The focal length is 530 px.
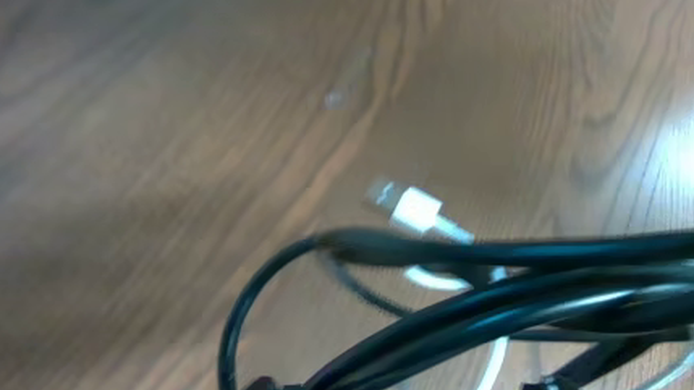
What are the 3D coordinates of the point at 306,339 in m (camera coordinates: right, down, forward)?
(-0.027, 0.101, 0.368)

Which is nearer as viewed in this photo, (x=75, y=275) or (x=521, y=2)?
(x=75, y=275)

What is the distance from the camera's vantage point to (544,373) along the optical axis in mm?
385

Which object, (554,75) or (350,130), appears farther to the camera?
(554,75)

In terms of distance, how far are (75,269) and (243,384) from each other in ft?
0.44

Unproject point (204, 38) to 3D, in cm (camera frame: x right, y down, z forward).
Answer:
(-12.1, -13.5, 48.0)

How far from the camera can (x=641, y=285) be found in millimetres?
98

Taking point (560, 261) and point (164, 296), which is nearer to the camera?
point (560, 261)

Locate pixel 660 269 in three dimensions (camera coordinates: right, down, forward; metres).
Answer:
(0.063, 0.015, 0.097)

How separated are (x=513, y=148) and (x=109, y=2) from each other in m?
0.38

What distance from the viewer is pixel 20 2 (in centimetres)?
46.1

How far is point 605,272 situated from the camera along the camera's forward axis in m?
0.10

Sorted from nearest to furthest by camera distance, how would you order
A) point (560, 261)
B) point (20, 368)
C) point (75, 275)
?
point (560, 261)
point (20, 368)
point (75, 275)

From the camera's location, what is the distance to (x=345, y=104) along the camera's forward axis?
0.47 m

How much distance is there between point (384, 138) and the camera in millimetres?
464

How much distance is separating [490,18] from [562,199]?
0.23 meters

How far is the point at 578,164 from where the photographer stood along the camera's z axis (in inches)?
19.48

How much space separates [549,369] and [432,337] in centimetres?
33.2

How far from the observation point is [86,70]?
44.2cm

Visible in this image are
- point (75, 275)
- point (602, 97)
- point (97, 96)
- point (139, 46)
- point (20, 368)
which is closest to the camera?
point (20, 368)

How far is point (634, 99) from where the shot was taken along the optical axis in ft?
1.82

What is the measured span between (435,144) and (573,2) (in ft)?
1.01
